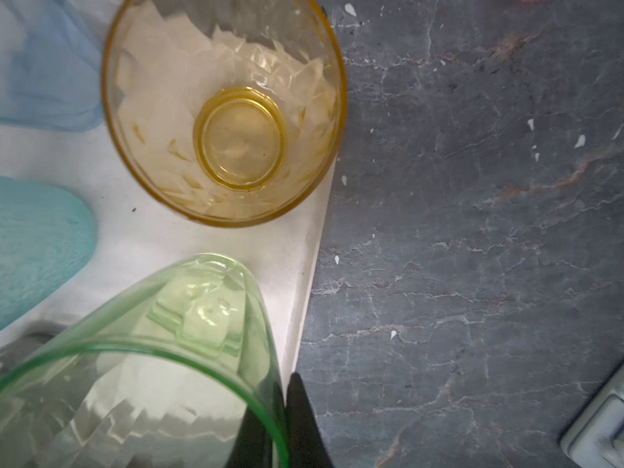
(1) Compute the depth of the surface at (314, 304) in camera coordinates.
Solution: 8.3 in
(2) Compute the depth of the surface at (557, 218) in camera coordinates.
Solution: 9.6 in
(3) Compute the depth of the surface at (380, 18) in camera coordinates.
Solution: 7.4 in
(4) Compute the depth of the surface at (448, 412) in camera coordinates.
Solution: 10.0 in
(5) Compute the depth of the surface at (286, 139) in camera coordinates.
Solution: 7.1 in
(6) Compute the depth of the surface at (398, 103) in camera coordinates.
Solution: 7.9 in
